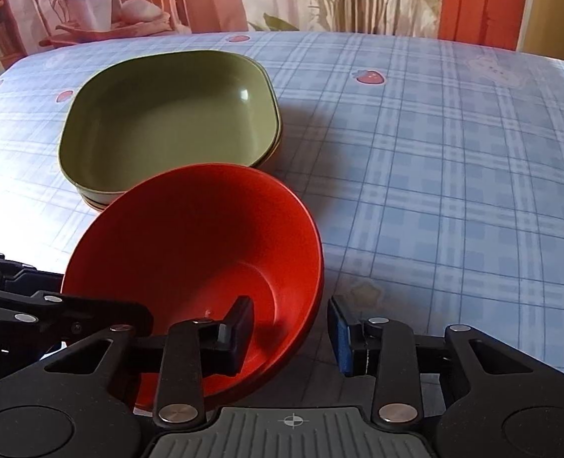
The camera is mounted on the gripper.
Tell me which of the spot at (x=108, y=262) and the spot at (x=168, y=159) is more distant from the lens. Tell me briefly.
The spot at (x=168, y=159), by depth.
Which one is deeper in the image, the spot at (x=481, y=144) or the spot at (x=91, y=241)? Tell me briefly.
the spot at (x=481, y=144)
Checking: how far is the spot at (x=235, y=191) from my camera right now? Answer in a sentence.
I'd say 6.6 inches.
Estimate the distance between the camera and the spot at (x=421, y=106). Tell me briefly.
Estimated at 11.3 inches.
